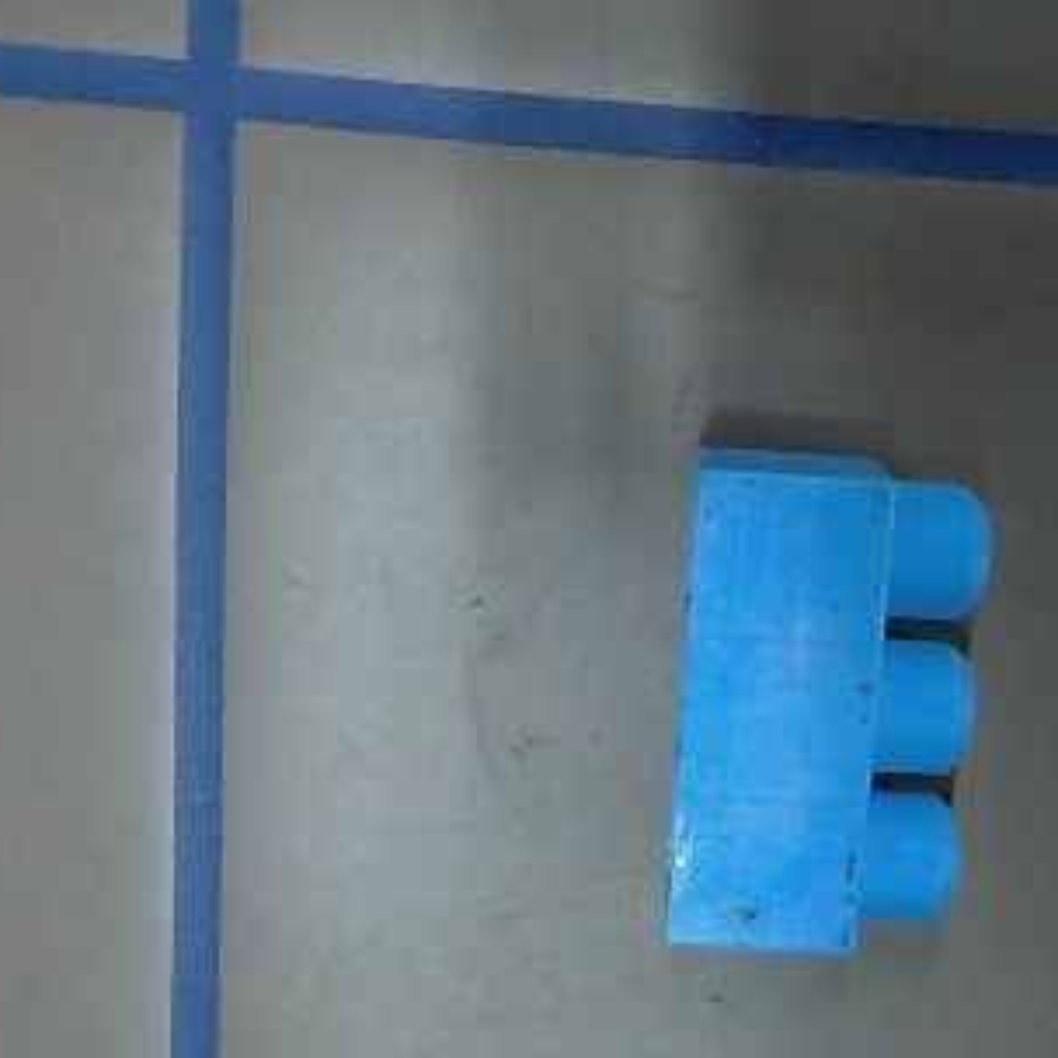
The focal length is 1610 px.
the blue block near (816, 743) overall length ... 9.7 cm
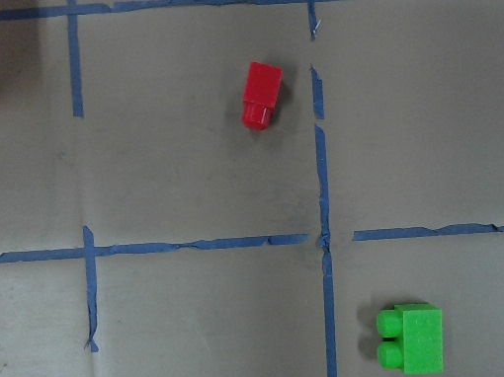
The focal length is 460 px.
the red block near (261, 96) overall length ... 6.1 cm
